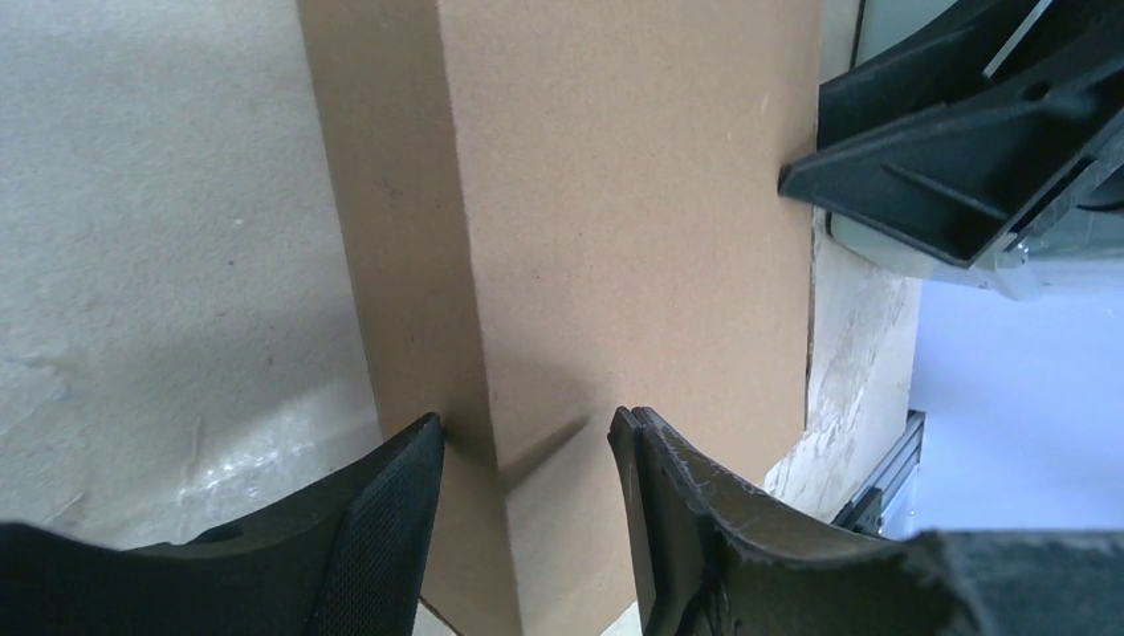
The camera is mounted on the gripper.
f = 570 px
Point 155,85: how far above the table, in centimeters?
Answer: Around 0.0 centimeters
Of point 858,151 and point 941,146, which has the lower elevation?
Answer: Point 858,151
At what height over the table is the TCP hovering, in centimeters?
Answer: Around 5.5 centimeters
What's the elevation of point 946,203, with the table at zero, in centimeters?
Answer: Around 11.0 centimeters
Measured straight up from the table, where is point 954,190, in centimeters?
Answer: Around 11.4 centimeters
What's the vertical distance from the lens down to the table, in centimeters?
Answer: Around 15.8 centimeters
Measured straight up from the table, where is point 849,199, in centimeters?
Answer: Around 8.2 centimeters
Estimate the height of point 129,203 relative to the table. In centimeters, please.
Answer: Around 0.0 centimeters
